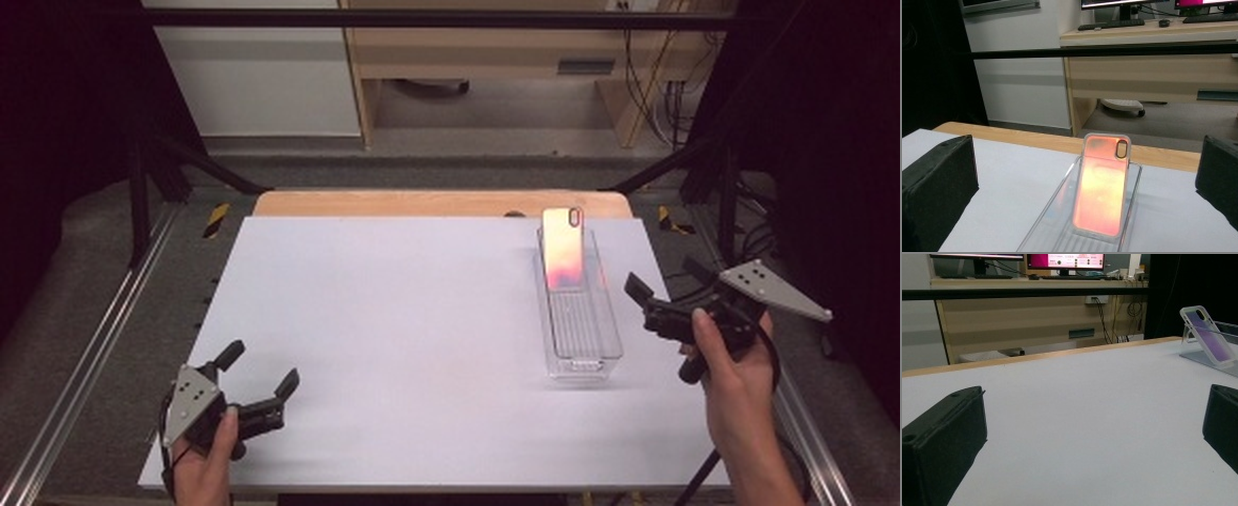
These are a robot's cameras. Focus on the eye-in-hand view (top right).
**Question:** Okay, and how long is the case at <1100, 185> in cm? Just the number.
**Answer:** 14.5

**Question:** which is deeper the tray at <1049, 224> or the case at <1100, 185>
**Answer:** case

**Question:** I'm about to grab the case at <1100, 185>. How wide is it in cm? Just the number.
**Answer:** 6.6

